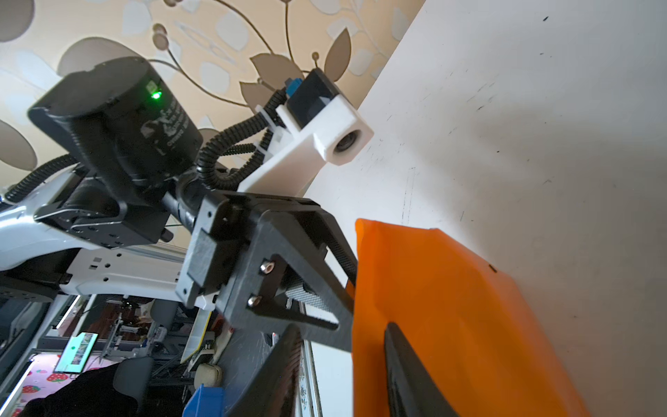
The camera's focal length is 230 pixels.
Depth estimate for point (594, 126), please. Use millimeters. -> 201
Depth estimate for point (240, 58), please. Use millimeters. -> 519
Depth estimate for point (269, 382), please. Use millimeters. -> 64
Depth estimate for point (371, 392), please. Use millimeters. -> 79
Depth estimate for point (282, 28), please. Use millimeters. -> 512
